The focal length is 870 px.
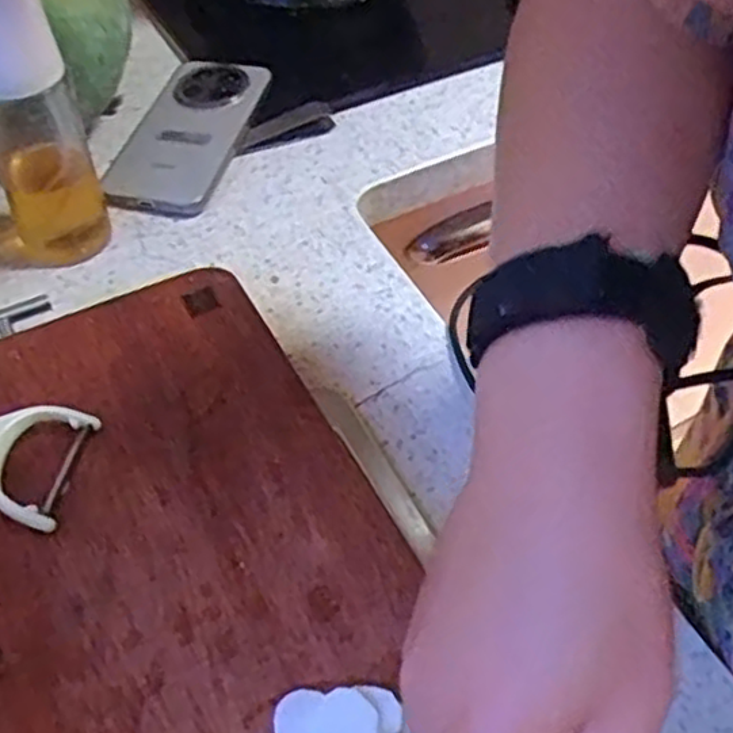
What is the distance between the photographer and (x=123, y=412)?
42.2 centimetres

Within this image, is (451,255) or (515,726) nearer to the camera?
(515,726)

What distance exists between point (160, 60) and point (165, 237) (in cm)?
20.3

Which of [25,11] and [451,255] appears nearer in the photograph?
[25,11]

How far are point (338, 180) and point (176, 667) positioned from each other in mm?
357

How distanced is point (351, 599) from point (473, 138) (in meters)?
0.385

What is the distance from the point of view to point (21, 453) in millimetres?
404

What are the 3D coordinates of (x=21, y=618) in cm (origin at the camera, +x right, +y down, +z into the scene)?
(-14.2, 10.3, 36.1)

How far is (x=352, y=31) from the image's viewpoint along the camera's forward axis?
2.548 feet

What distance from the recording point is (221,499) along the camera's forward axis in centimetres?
39.6

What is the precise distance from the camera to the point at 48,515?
0.382 meters

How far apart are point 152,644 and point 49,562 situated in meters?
0.059

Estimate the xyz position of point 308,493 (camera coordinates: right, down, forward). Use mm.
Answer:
(-27, 58, 399)

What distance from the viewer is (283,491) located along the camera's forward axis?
40.0cm

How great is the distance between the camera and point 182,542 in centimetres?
38.4

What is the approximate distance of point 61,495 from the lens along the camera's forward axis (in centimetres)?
39.2

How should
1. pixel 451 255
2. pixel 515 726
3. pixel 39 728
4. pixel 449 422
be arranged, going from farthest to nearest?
pixel 451 255
pixel 449 422
pixel 39 728
pixel 515 726

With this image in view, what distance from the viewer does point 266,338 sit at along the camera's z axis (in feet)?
1.505

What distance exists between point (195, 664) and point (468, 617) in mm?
164

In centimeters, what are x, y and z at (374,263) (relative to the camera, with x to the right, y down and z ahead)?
(0.5, -6.5, 54.6)

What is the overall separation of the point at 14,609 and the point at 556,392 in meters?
0.251

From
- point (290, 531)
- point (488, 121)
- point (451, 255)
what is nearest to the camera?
point (290, 531)

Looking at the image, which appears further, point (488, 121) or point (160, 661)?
point (488, 121)
